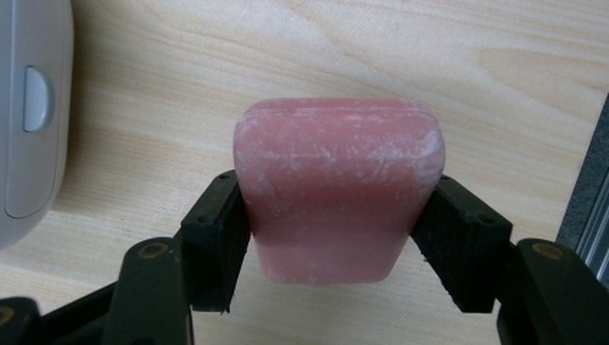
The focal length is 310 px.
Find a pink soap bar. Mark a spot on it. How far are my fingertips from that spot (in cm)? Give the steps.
Where the fingertips would meet: pixel (328, 190), depth: about 11.2 cm
Pink soap bar: pixel (339, 157), depth: about 7.4 cm
Forward = object depth - fingertip depth = 7.4 - 11.2 = -3.8 cm
Right of the fingertips: about 0.0 cm
Down from the fingertips: about -1.0 cm
Distance = sqrt(forward^2 + right^2 + down^2) = sqrt((-3.8)^2 + 0.0^2 + (-1.0)^2) = 3.9 cm
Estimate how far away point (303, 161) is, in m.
0.07
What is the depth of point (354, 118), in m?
0.08
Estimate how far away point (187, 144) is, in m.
0.14
